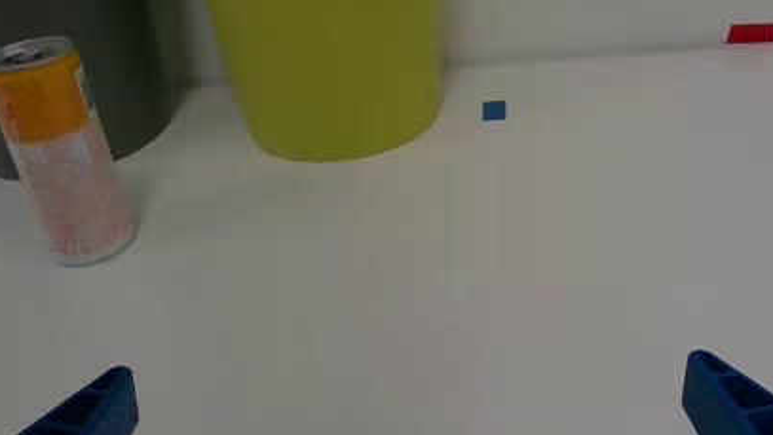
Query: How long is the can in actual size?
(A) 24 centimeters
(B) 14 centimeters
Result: B
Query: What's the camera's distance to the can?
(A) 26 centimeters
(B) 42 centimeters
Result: B
